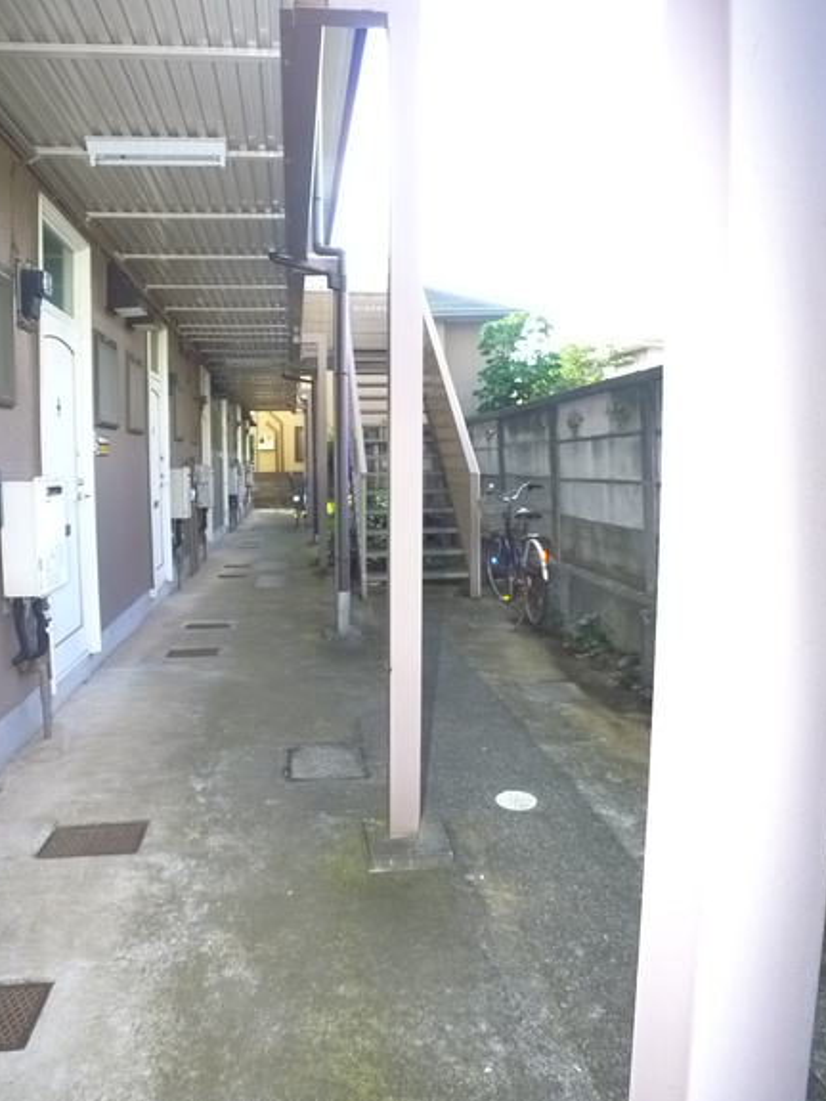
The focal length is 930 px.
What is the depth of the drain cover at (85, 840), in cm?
311.3
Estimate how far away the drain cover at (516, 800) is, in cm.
342.2
